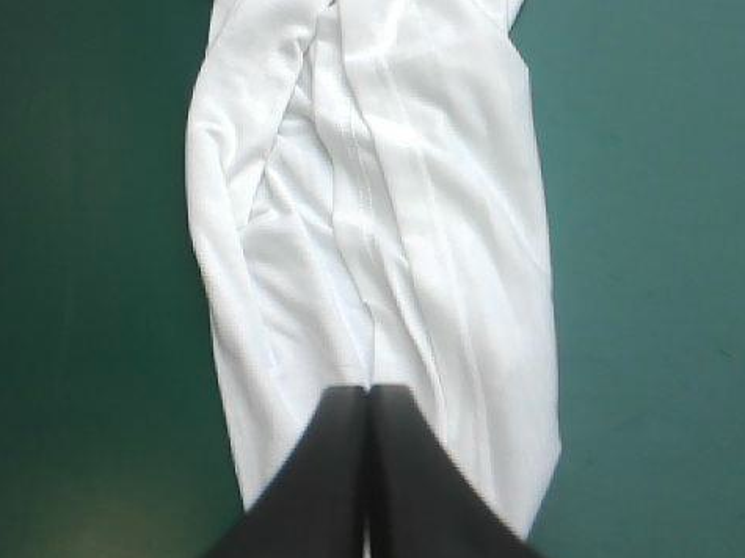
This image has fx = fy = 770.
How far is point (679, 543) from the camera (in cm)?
33.1
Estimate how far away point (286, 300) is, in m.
0.378
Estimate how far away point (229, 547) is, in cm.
7.4
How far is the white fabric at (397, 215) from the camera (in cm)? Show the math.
Actual size ~ 17.7 cm
Opposite edges: (191, 221), (545, 211)
Apparent size = sqrt((545 - 191)**2 + (221 - 211)**2) = 354 px
Depth = focal length * actual size / apparent size = 770 * 17.7 / 354 = 38.5 cm
